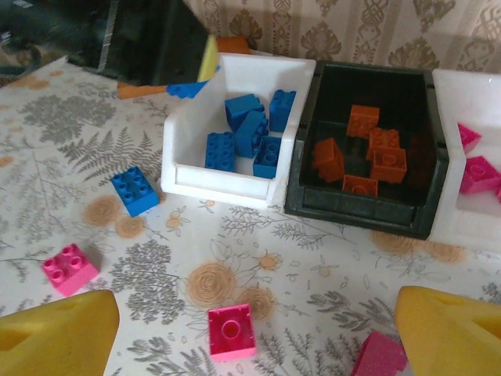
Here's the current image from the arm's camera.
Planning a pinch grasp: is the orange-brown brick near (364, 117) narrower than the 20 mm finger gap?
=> No
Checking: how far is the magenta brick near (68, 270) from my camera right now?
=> Approx. 255 mm
